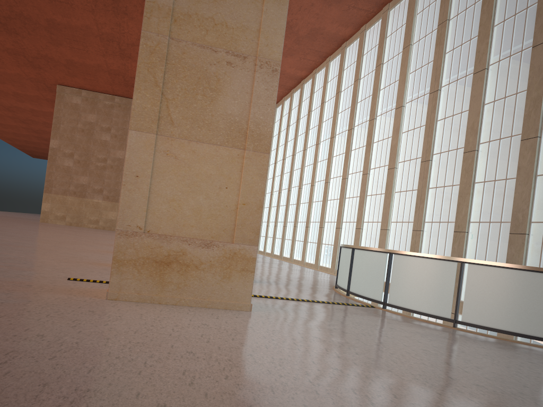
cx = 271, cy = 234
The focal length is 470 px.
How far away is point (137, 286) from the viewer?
977 centimetres

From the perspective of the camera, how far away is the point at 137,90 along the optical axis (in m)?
9.67

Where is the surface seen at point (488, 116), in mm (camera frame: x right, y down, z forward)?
(9062, -4914, 19630)

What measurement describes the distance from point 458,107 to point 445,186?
143 inches

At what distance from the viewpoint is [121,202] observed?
380 inches

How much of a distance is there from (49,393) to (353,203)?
1116 inches

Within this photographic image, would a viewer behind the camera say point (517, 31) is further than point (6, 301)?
Yes

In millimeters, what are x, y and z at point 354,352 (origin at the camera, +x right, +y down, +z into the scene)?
(1343, 1917, 7592)

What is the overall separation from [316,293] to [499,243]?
774 centimetres

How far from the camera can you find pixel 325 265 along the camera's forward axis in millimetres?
34819

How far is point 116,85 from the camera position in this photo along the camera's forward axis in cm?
5549

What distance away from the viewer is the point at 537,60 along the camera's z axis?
17.2 m

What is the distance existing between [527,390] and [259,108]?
7338 mm

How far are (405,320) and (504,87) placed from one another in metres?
12.2

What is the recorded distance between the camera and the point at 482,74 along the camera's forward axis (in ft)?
65.8

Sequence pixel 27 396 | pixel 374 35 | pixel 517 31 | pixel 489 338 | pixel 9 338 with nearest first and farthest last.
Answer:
pixel 27 396, pixel 9 338, pixel 489 338, pixel 517 31, pixel 374 35

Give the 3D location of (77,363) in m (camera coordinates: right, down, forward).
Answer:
(-2.18, 1.46, 5.28)

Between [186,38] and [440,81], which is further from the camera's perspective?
[440,81]

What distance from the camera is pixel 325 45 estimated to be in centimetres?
3723

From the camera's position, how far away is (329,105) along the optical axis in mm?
38156

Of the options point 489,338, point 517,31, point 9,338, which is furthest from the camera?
point 517,31

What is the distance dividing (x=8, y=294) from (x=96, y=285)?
2619 millimetres

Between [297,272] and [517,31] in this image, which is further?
[297,272]
